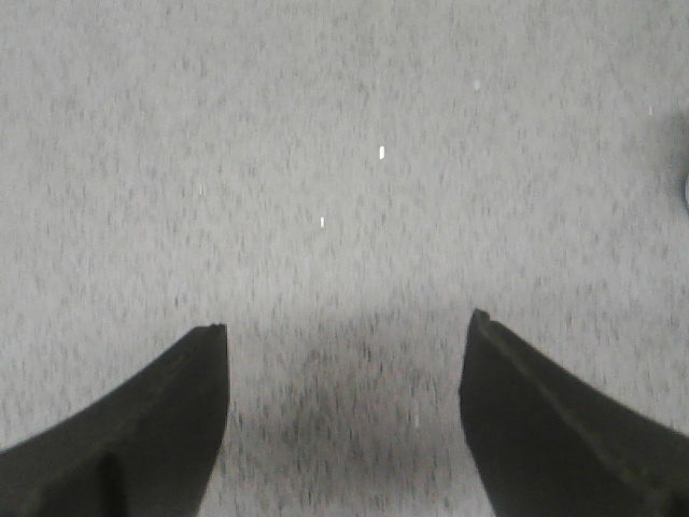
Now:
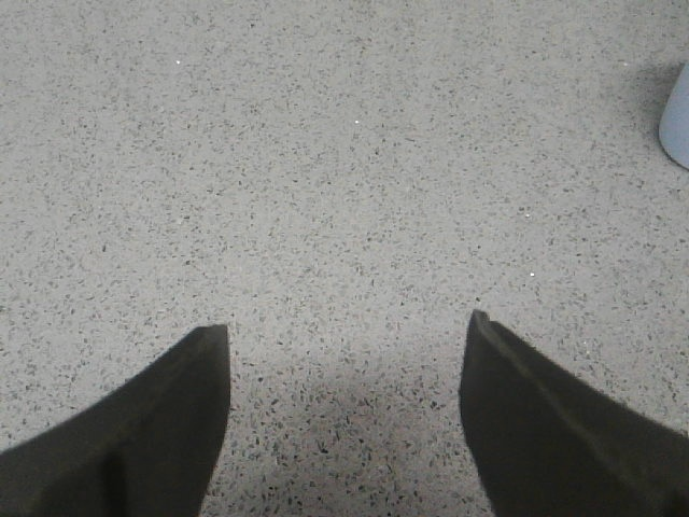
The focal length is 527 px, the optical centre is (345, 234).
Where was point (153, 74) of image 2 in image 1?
[142, 129]
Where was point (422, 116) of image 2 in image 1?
[431, 174]
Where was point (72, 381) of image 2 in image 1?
hidden
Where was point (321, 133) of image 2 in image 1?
[323, 196]
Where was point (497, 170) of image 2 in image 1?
[512, 237]
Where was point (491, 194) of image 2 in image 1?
[505, 266]
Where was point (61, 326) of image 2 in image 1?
hidden
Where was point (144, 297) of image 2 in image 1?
hidden
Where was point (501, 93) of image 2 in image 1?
[515, 144]
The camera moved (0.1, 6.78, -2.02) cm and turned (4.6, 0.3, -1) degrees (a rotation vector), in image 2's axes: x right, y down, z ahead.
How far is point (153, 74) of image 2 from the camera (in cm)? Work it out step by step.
In image 1: (142, 129)
Lens distortion: small
Without the rotation = (142, 129) rotated by (-4.6, -0.3, 1) degrees = (143, 169)
Shift in y = 169 − 74 = 95 px
Pixels from centre = 169 − 234 = -65 px
Depth = (focal length × move down − pixels from centre × move ahead) / shift = (527 × 6.78 − (-65) × (-2.02)) / 95 = (3573.06 − 131.3) / 95 = 3441.76 / 95 = 36.2 cm
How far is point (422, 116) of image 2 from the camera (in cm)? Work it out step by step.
In image 1: (431, 174)
Lens distortion: small
Without the rotation = (431, 174) rotated by (-4.6, -0.3, 1) degrees = (428, 218)
Shift in y = 218 − 116 = 102 px
Pixels from centre = 218 − 234 = -16 px
Depth = (focal length × move down − pixels from centre × move ahead) / shift = (527 × 6.78 − (-16) × (-2.02)) / 102 = (3573.06 − 32.32) / 102 = 3540.74 / 102 = 34.7 cm
